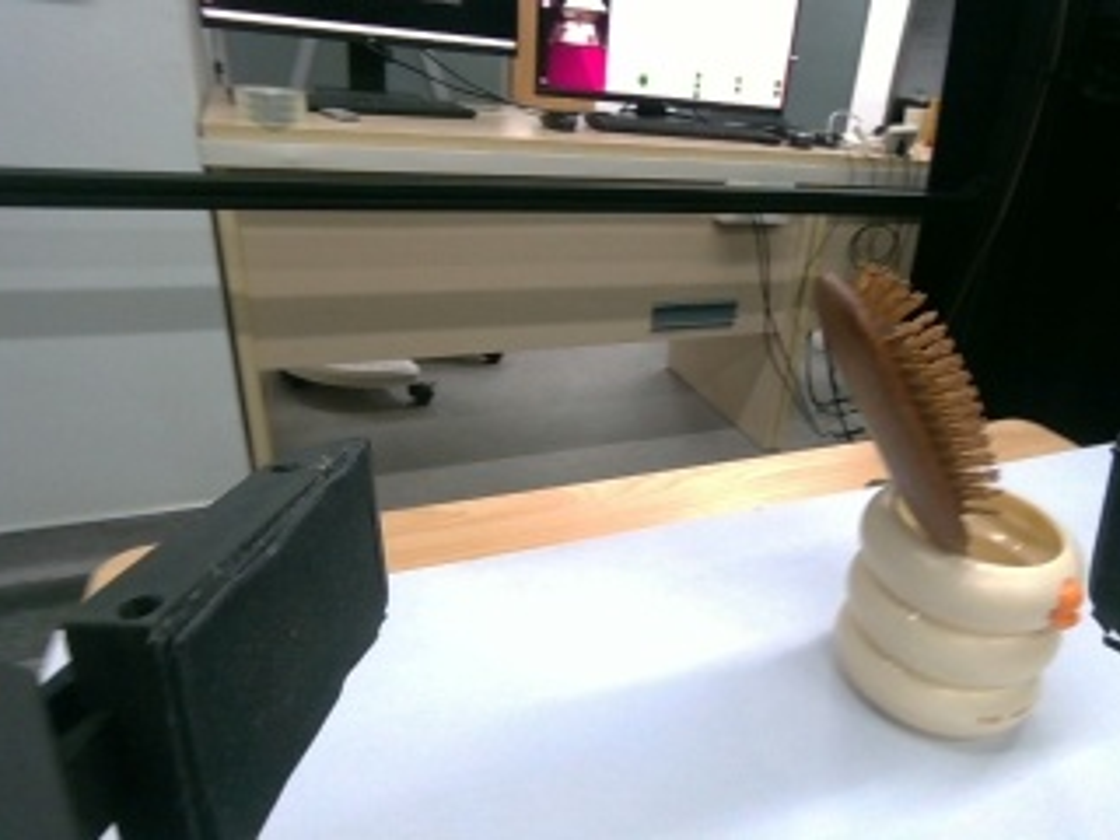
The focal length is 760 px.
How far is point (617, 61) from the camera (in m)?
1.703
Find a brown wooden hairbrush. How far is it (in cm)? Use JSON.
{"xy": [887, 341], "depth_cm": 28.7}
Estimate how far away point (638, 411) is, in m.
2.082
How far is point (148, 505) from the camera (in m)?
1.355
